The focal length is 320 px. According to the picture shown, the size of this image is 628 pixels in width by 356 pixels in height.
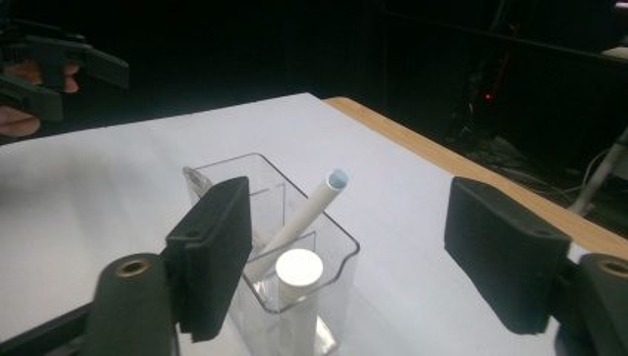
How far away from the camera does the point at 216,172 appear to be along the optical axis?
0.24 meters

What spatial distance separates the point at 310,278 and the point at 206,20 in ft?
2.37

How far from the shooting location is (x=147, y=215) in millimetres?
338

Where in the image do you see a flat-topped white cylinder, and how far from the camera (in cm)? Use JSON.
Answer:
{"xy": [298, 269], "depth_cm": 18.2}

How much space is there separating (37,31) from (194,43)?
0.44m

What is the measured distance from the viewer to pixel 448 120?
6.236 ft

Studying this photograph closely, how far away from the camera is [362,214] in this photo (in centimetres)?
36.7

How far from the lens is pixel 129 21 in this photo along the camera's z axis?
61.4 cm

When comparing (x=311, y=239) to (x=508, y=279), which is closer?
(x=508, y=279)

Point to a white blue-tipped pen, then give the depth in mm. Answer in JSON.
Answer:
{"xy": [307, 212], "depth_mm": 201}

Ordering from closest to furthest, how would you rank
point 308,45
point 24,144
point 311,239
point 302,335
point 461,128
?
point 302,335
point 311,239
point 24,144
point 308,45
point 461,128

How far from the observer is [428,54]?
5.268ft

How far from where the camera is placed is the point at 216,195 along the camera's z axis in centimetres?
8.6

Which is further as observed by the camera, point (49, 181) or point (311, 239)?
point (49, 181)

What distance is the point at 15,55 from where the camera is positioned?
0.28m

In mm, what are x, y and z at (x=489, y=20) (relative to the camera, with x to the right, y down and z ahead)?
(925, -832, 1686)

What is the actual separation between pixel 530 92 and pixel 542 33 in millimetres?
309

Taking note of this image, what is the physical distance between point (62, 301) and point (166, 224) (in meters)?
0.10

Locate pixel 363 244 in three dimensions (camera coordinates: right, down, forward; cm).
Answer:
(5.0, 6.7, 32.8)
